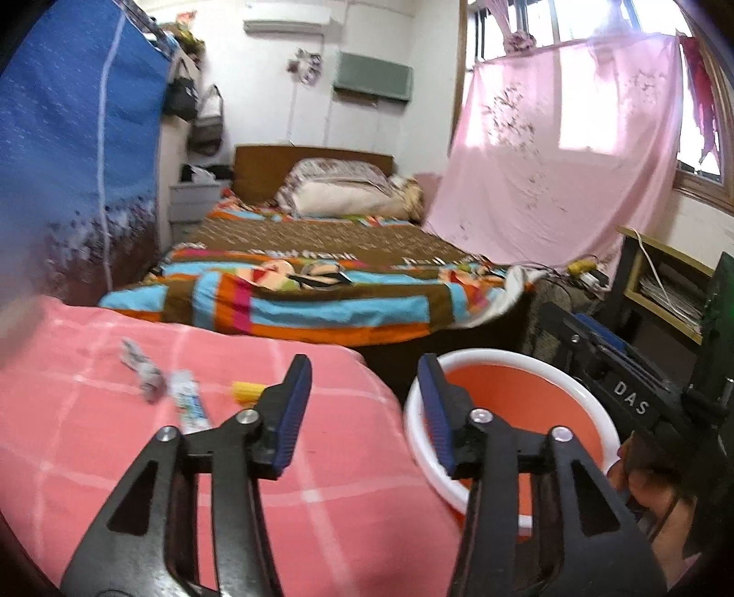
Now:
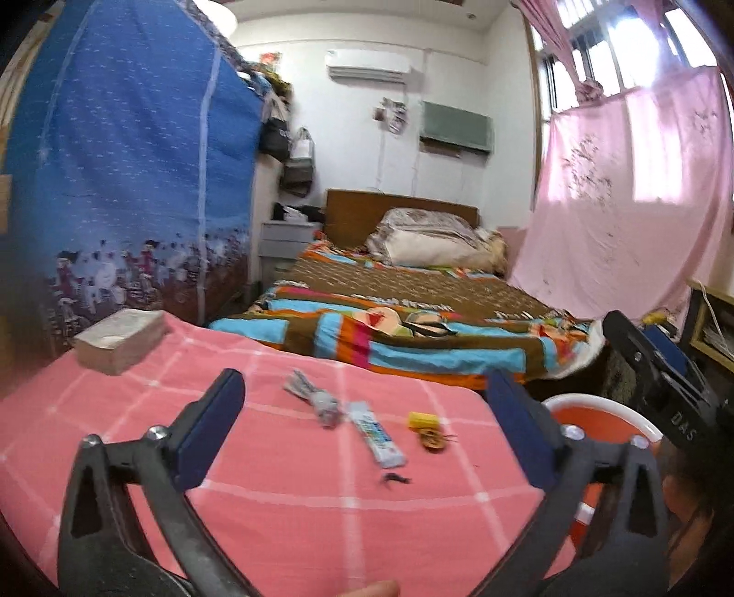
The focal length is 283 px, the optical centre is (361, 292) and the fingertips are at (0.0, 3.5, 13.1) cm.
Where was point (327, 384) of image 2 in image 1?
[162, 352]
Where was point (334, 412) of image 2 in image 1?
[153, 384]
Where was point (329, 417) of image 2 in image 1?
[149, 391]
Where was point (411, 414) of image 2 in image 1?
[235, 384]
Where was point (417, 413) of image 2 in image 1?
[242, 382]
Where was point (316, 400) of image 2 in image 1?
[140, 372]
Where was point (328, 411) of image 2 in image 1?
[147, 383]
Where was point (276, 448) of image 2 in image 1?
[99, 426]
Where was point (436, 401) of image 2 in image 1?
[281, 366]
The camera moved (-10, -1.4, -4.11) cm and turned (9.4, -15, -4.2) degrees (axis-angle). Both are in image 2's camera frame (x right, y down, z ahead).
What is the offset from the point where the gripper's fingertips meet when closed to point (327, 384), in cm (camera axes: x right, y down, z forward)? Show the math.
Match in image 1: (162, 352)
Lens distortion: too large to triangulate
Depth ≈ 29.3 cm
Right of the camera ≈ -3.7 cm
Down from the camera ≈ 9.9 cm
From the fingertips = (right, down, depth) − fingertips = (-3.7, 9.9, 29.3) − (0.0, 3.5, 13.1) = (-3.7, 6.4, 16.2) cm
Between the fingers? no
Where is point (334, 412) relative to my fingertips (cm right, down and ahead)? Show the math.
Match in image 1: (153, 384)
Lens distortion: too large to triangulate
Depth ≈ 23.6 cm
Right of the camera ≈ -2.5 cm
Down from the camera ≈ 10.7 cm
From the fingertips = (right, down, depth) − fingertips = (-2.5, 10.7, 23.6) − (0.0, 3.5, 13.1) = (-2.5, 7.2, 10.5) cm
Between the fingers? no
